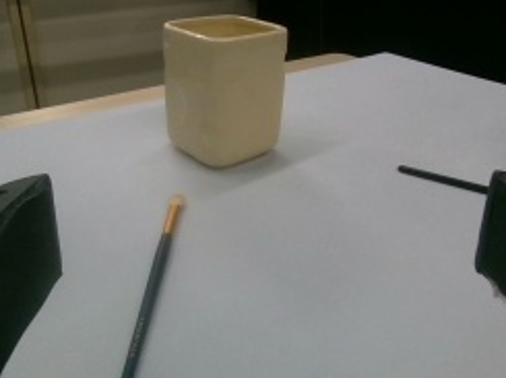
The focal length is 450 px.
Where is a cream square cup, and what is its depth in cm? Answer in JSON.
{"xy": [226, 89], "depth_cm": 33.6}
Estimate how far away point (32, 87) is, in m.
1.480
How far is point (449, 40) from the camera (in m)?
1.116
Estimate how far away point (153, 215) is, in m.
0.316
